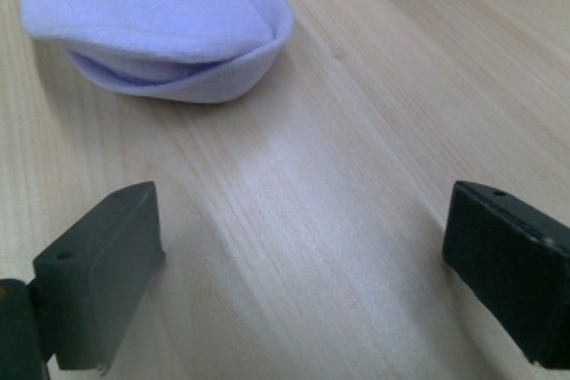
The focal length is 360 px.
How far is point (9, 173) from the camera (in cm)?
11.7
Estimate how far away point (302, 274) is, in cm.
9.9
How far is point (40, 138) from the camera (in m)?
0.123
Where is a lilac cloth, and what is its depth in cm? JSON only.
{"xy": [168, 40], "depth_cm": 10.7}
